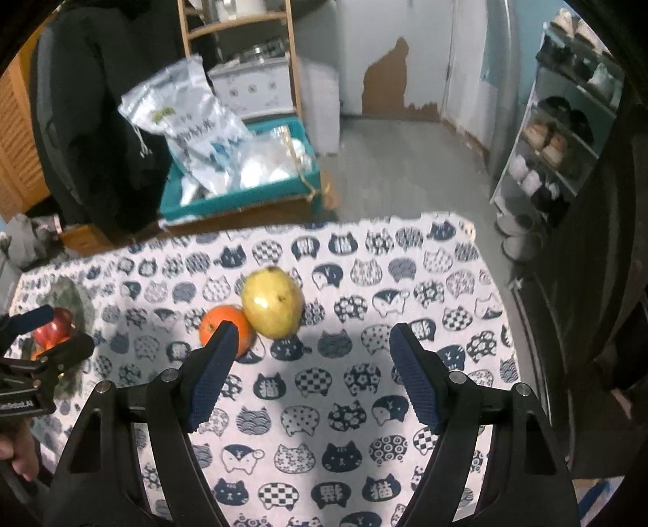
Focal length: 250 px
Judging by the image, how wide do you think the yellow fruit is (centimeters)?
In reality, the yellow fruit is 6.6 centimeters wide.
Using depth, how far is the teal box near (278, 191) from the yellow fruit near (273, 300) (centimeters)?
Measured in 3D, the distance from the teal box near (278, 191) to the yellow fruit near (273, 300) is 29.2 centimeters.
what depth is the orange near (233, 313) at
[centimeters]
The orange near (233, 313) sits 25.9 centimeters from the camera.
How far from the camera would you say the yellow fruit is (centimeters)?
The camera sees the yellow fruit at a depth of 25.1 centimeters.
